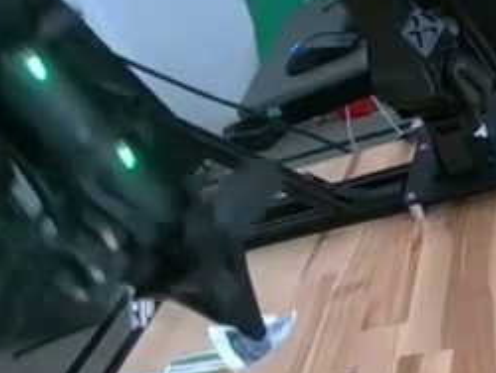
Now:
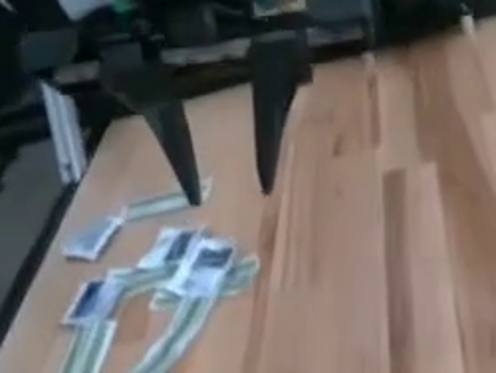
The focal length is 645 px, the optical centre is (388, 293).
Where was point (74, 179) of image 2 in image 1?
[140, 325]
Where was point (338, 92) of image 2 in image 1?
[382, 254]
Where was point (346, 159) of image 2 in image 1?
[370, 335]
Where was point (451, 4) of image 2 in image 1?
out of view
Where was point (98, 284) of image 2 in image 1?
out of view
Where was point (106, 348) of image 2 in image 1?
out of view
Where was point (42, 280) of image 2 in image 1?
out of view
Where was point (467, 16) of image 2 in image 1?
out of view
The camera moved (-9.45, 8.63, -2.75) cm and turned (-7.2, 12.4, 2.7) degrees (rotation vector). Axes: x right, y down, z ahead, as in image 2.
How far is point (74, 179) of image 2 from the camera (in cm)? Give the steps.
In image 1: (140, 325)
Lens distortion: small
With the camera's turn undone = (140, 325) rotated by (7.2, -12.4, -2.7) degrees = (-38, 259)
Disparity in x = -38 - 74 = -112 px
Pixels from centre = -38 - 388 = -426 px
Depth = (focal length · move right - pixels from centre · move ahead) / disparity = (645 · (-9.45) - (-426) · (-2.75)) / (-112) = (-6095.25 - 1171.5) / (-112) = -7266.75 / (-112) = 64.9 cm
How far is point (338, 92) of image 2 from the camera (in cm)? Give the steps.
In image 1: (382, 254)
Lens distortion: small
With the camera's turn undone = (382, 254) rotated by (7.2, -12.4, -2.7) degrees = (235, 173)
Disparity in x = 235 - 338 = -103 px
Pixels from centre = 235 - 388 = -153 px
Depth = (focal length · move right - pixels from centre · move ahead) / disparity = (645 · (-9.45) - (-153) · (-2.75)) / (-103) = (-6095.25 - 420.75) / (-103) = -6516 / (-103) = 63.3 cm
